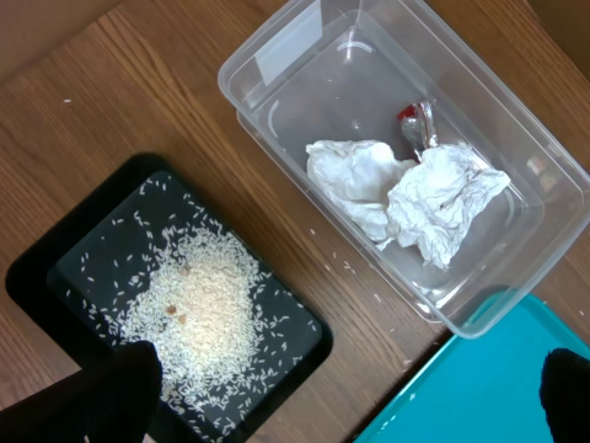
Relative to the jaws, the side-to-side position of the teal tray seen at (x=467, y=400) is 12.4cm to the right.
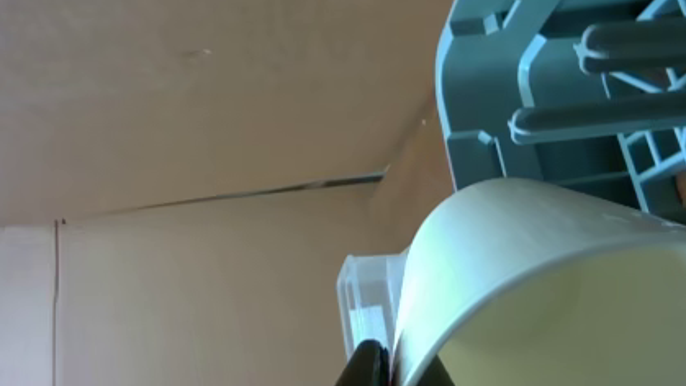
Relative to the jaws, the side-to-side position of the smooth off-white bowl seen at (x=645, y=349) is 6.2cm to the right.
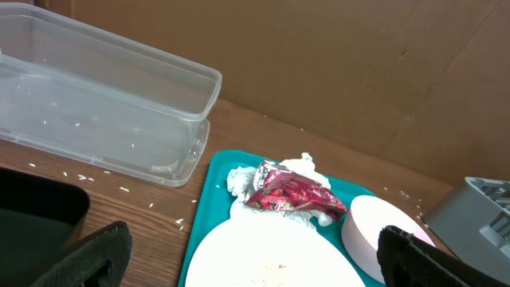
Relative to the jaws, the side-to-side position of the teal tray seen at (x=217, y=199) is 5.0cm to the left.
